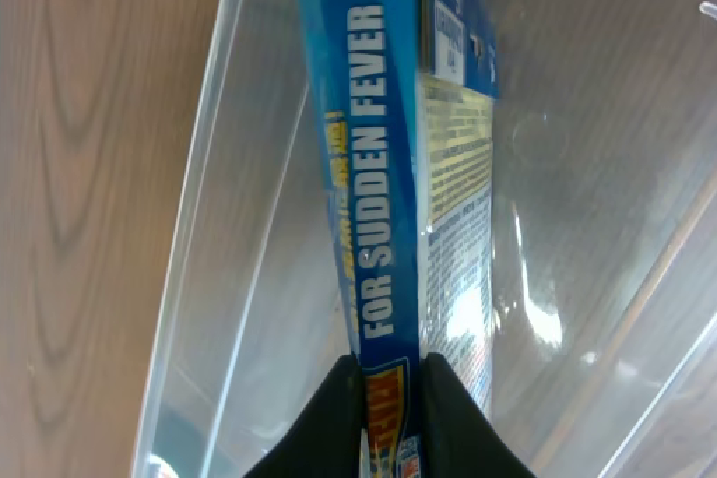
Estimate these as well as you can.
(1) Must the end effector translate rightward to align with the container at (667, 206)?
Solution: yes
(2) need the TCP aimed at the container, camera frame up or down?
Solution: up
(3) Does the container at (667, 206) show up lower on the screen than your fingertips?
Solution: no
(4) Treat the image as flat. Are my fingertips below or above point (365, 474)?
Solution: above
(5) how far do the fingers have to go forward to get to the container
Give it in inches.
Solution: 2.9 inches
